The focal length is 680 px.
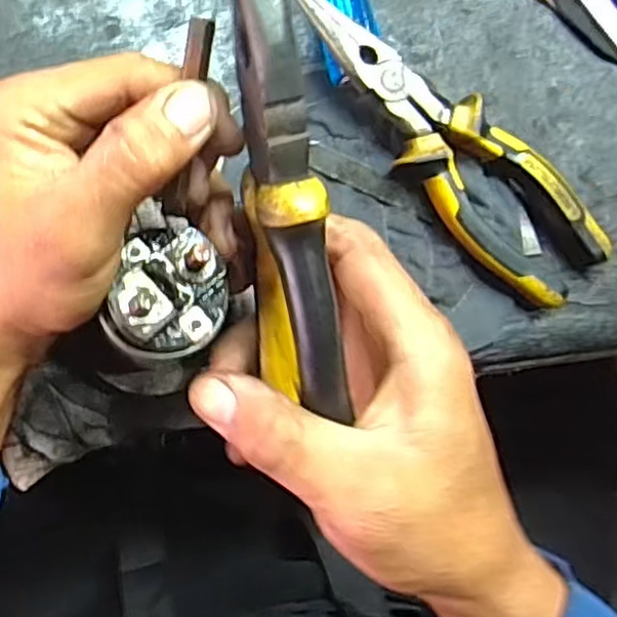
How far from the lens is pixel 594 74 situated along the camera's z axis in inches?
15.46

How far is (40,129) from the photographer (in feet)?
0.689

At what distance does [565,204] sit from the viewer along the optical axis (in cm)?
35.7

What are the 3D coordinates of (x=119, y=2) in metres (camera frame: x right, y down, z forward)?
(-0.100, -0.165, 0.335)

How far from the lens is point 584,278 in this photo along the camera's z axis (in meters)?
0.380

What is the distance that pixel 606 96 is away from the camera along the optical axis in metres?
0.394

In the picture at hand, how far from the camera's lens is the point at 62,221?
200 millimetres

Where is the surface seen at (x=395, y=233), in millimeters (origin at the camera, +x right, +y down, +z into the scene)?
(38, -40, 354)

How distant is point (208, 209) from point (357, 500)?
106 millimetres

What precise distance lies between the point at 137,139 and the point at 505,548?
181 millimetres

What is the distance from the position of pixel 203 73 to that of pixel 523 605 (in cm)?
20.7

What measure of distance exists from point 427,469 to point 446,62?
231mm

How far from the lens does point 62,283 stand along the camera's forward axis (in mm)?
213

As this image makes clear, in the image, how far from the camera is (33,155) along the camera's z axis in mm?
209

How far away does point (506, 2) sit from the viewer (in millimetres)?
387

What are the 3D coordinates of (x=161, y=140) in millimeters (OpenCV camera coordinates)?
(-45, -51, 197)
